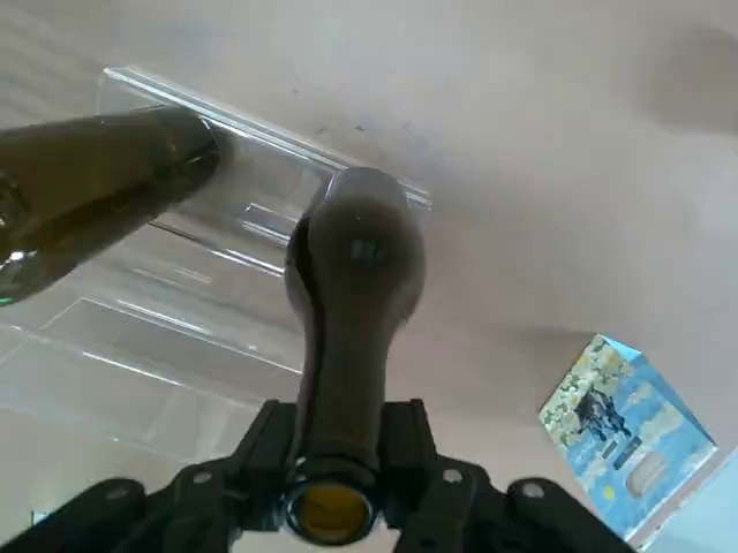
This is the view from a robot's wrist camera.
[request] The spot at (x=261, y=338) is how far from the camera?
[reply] Roughly 0.477 meters
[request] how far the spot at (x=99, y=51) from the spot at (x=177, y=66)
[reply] Roughly 0.064 meters
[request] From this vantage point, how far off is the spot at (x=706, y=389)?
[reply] Roughly 0.495 meters
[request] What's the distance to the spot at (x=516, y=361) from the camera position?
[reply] Roughly 0.484 meters
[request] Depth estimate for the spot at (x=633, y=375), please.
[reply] Roughly 0.412 meters
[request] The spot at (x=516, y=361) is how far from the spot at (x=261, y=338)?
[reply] Roughly 0.276 meters
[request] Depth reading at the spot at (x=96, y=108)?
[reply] Roughly 0.385 meters
